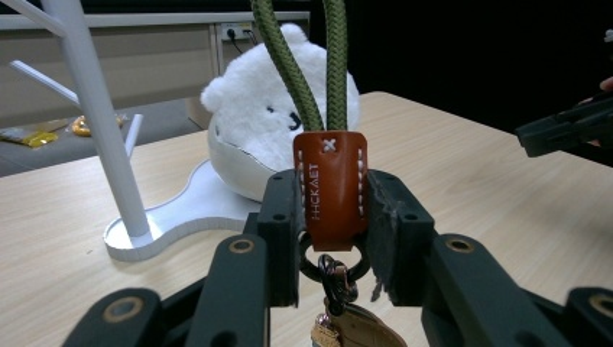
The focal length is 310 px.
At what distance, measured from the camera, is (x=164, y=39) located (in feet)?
4.575

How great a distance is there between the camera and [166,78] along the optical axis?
148.8 centimetres

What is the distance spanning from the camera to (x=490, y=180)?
1.405 feet

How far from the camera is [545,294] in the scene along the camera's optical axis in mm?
269

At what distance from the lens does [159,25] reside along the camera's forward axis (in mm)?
1350

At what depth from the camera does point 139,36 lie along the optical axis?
1331mm

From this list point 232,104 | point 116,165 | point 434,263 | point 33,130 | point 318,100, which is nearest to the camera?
point 434,263

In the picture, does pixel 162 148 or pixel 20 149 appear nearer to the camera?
pixel 162 148

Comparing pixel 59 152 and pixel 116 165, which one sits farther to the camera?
pixel 59 152

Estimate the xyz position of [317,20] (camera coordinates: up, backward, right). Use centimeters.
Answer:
(69.4, -142.0, 4.9)

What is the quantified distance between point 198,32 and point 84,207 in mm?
1349

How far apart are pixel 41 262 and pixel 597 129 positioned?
0.507 metres

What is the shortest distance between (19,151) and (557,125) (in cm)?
223.6

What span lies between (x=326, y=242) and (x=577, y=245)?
0.361 m

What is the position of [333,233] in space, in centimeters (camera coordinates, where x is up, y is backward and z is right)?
(-1.8, -9.7, 0.8)

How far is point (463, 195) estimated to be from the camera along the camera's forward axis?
39.2cm

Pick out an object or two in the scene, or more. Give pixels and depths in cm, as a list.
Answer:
- tall post [97,114]: 22.7 cm
- keychain [330,190]: 9.7 cm
- fluffy white bear [268,120]: 30.3 cm

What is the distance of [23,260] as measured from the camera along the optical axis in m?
0.275
